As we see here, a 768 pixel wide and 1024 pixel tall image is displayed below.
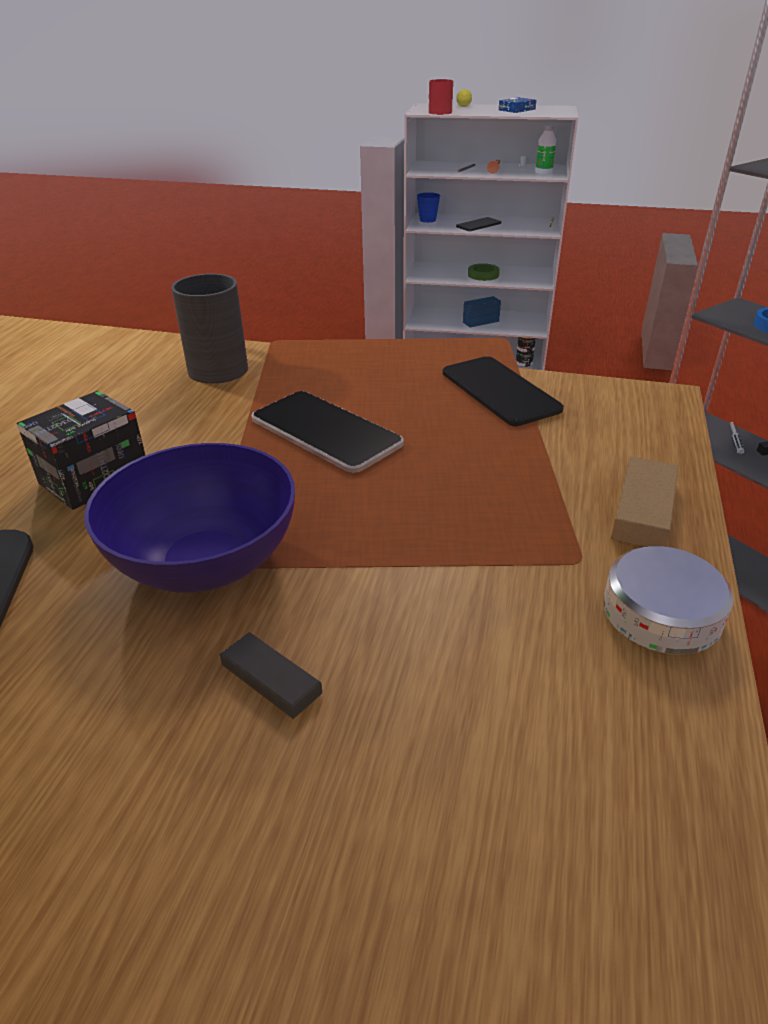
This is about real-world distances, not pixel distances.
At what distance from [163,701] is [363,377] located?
48.6 centimetres

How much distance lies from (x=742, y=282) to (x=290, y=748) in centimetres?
162.6

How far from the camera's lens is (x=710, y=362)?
277.0 centimetres

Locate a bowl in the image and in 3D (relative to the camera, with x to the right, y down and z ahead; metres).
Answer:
(192, 515), at (-0.166, 0.003, 0.624)

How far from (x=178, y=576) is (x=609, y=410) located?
506 millimetres

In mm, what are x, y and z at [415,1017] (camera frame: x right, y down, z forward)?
(15, 234, 334)

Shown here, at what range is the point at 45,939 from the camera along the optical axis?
362 mm

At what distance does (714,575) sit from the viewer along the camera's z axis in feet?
1.707

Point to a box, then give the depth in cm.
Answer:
(80,445), 63.0 cm

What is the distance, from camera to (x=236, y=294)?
81.4 cm

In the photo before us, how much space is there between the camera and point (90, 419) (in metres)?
0.645

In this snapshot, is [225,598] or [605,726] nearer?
[605,726]

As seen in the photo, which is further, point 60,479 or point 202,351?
point 202,351

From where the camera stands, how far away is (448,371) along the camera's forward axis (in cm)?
84.5

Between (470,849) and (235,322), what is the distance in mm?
625

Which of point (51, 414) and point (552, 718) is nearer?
point (552, 718)

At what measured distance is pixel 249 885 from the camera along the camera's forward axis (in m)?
0.383

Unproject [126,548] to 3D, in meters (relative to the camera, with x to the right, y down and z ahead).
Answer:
(-0.205, 0.029, 0.574)

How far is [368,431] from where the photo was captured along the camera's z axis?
0.738 m
